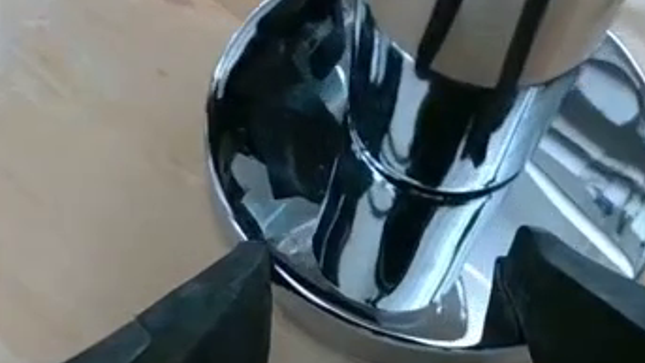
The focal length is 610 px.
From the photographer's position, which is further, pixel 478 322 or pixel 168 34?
pixel 168 34

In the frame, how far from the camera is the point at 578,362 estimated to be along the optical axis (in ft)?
0.284

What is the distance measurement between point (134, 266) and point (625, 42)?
0.126 m

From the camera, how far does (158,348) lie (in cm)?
6.7

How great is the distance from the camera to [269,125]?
0.120 meters

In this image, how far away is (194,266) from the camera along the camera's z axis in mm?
116

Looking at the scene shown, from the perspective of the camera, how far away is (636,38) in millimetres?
149

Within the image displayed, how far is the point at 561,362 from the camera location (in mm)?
94

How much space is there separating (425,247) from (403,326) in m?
0.015

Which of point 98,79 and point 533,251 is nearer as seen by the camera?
point 533,251

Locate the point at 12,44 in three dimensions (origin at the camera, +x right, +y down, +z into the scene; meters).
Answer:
(-0.068, -0.030, 0.136)

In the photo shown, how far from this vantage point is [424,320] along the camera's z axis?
0.346 ft

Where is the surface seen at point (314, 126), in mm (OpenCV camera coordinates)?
(-1, -11, 120)

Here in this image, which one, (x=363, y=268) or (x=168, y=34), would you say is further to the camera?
(x=168, y=34)

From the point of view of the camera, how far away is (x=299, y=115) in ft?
0.398

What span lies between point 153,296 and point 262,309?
31 mm

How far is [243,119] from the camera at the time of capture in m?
0.121

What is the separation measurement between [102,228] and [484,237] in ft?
0.236

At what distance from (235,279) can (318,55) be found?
0.195 feet

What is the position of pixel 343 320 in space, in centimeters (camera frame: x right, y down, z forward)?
(0.4, 2.4, 10.5)

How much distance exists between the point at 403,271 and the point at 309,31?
0.056 metres
